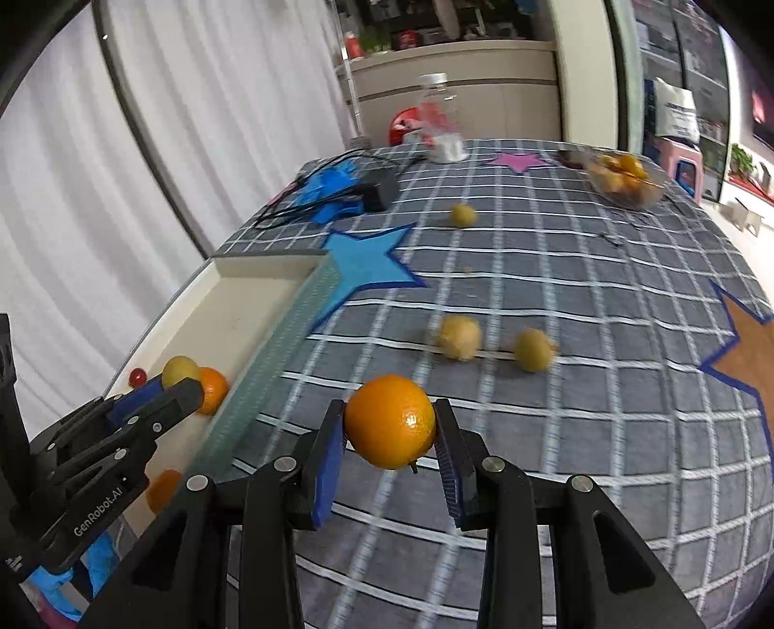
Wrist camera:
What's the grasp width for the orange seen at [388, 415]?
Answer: Around 33 millimeters.
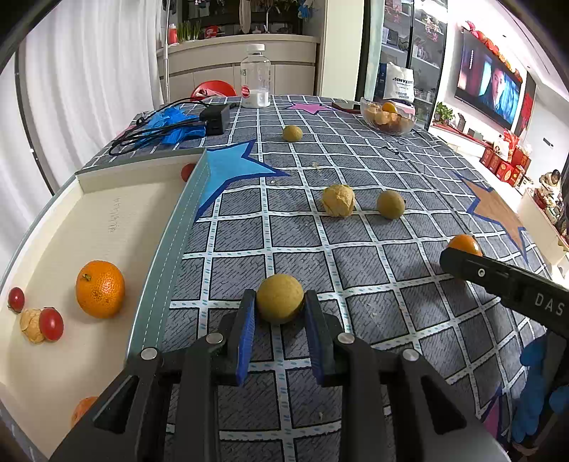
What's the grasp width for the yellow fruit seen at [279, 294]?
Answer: Around 24 millimeters.
